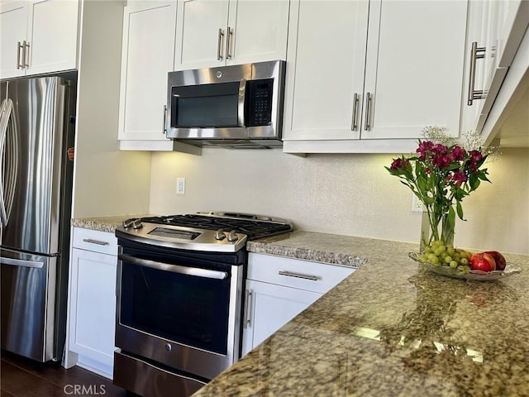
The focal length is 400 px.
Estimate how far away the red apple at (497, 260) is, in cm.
127.3
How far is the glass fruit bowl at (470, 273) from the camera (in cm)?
123.2
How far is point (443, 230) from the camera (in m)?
1.413
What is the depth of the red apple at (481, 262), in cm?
124.1
